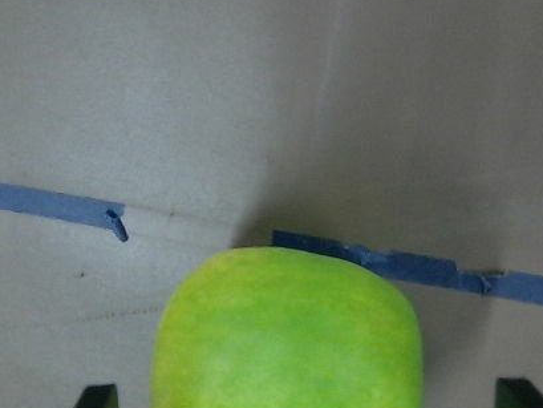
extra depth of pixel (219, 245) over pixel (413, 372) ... 2.0 in
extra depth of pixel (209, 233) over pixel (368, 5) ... 1.2 in
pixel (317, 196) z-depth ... 7.7 in
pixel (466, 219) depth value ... 7.6 in
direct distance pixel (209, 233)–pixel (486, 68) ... 3.9 in
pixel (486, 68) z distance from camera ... 6.9 in
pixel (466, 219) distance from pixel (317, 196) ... 1.8 in
